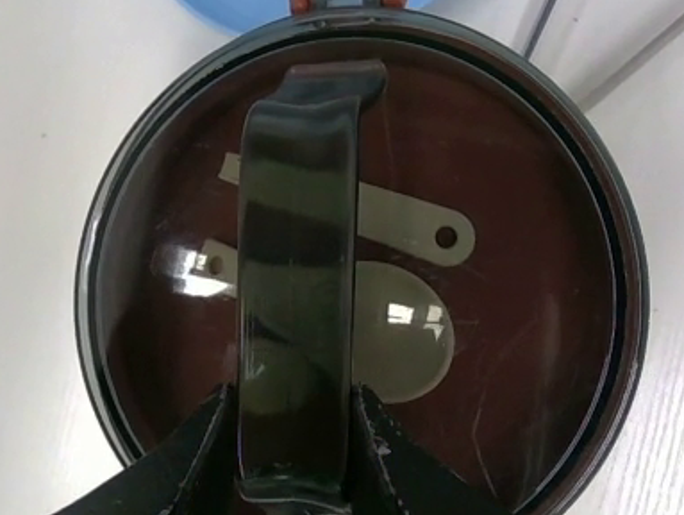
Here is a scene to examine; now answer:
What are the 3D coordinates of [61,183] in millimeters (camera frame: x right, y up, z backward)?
(-157, 41, -386)

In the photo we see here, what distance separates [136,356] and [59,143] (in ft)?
0.800

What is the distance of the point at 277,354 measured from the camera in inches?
5.22

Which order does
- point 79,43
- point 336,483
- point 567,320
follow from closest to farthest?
point 336,483 < point 567,320 < point 79,43

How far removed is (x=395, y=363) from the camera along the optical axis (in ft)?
0.563

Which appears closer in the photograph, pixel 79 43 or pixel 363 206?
pixel 363 206

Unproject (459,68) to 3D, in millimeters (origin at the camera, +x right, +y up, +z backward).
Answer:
(28, 45, -173)

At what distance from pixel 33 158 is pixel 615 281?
335 millimetres

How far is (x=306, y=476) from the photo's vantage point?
13.0cm

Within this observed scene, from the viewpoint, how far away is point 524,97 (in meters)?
0.169

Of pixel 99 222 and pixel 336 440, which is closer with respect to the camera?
pixel 336 440

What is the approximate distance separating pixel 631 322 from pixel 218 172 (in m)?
0.109

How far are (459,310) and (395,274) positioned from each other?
0.018 meters

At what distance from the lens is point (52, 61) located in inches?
15.45

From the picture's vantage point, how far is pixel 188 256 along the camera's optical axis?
0.188 m

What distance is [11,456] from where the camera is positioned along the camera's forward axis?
38.2 cm

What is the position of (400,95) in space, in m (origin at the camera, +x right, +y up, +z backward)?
(0.014, 0.040, -0.176)

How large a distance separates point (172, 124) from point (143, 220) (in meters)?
0.027

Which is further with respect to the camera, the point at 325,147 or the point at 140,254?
the point at 140,254

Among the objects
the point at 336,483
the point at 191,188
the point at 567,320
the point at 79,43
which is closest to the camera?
the point at 336,483

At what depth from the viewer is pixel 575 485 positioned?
162mm

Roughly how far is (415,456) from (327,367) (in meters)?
0.033

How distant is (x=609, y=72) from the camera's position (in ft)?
1.100
